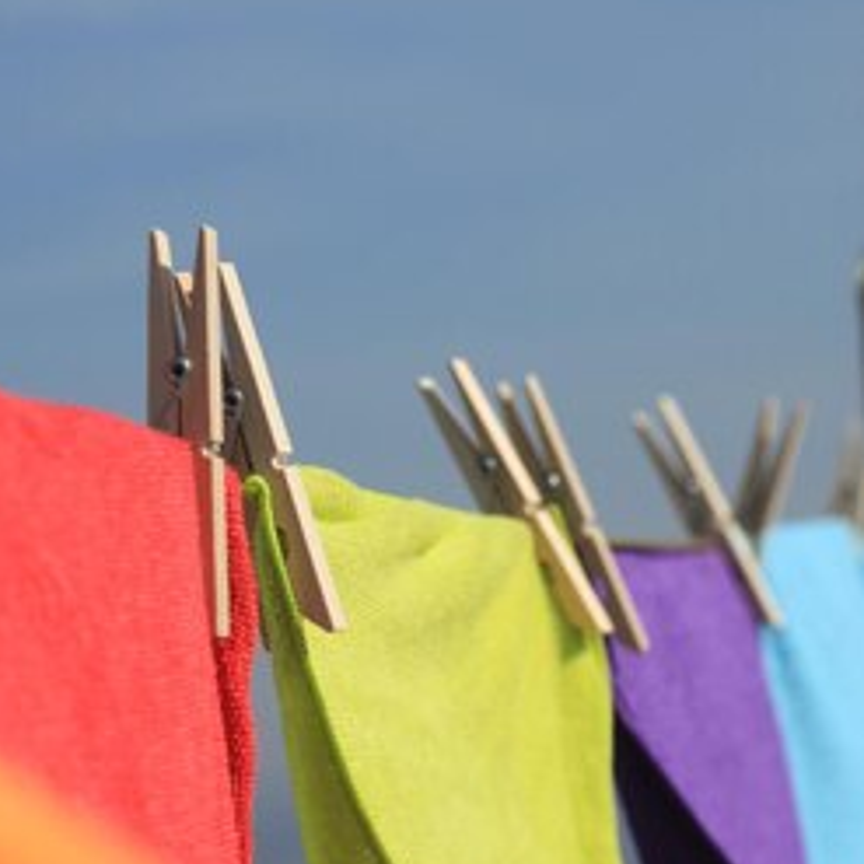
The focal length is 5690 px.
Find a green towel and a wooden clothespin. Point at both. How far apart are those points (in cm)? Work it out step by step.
Green towel: at (473, 820), depth ≈ 107.7 cm
Wooden clothespin: at (194, 393), depth ≈ 102.6 cm
Difference in the image plane ≈ 9.6 cm
Depth difference = 107.7 − 102.6 = 5.1 cm
Total distance = √(difference in the image plane² + depth difference²) = √(9.6² + 5.1²) = 10.9 cm
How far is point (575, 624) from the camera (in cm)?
117.0
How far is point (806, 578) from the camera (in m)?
1.295
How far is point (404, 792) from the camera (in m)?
1.053
